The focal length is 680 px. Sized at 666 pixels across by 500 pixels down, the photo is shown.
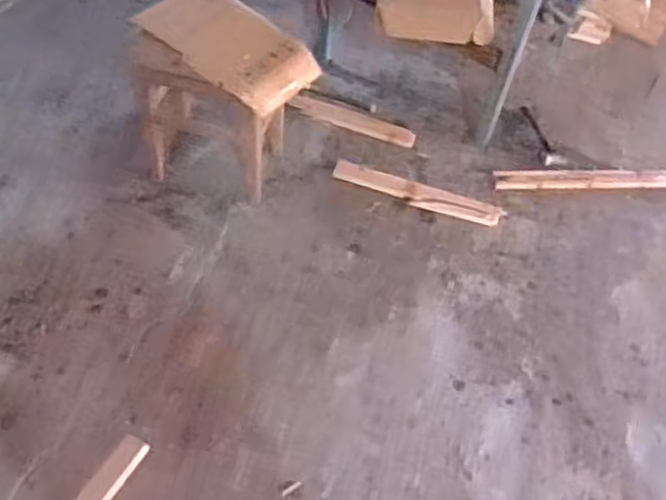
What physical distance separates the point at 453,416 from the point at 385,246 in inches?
16.91

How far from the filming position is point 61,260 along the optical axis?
5.116ft

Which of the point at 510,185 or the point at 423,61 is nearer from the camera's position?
the point at 510,185

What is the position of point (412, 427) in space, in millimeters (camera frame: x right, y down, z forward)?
(163, 361, 1391)

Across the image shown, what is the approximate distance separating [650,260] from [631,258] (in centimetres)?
4.7

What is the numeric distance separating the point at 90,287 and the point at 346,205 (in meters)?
0.62

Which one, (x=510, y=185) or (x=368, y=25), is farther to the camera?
(x=368, y=25)

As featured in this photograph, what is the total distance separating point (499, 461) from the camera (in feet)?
4.50

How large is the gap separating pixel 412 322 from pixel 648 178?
811mm

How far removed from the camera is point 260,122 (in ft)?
4.66

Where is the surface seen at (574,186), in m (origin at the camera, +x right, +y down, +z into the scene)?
(0.634, -0.166, 1.766)

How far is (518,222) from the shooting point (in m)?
1.70

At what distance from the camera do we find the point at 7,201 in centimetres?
162.1

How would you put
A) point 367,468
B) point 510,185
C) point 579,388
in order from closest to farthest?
point 367,468, point 579,388, point 510,185

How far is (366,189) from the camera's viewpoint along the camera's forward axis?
1.71 metres

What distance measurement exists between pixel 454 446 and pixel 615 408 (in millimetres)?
375

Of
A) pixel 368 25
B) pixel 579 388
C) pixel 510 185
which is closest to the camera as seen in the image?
pixel 579 388

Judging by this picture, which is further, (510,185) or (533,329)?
(510,185)

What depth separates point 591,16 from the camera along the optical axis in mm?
2040

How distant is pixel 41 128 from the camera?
1.74 m

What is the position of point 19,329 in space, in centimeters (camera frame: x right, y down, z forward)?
(-65.3, 16.5, 144.9)

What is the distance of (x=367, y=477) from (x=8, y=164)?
1121 millimetres

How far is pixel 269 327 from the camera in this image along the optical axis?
4.891ft
